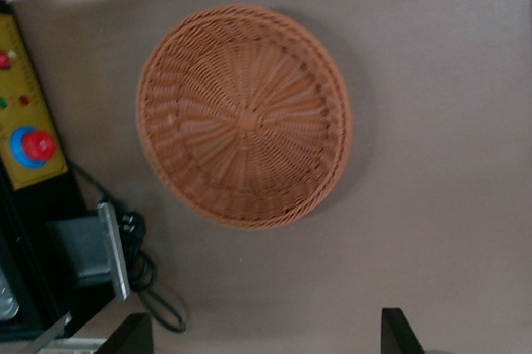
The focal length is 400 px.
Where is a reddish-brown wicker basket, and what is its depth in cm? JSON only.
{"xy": [245, 121], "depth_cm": 55.5}
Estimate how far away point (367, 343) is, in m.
0.65
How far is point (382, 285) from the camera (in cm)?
61.9
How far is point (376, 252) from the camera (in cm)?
60.5
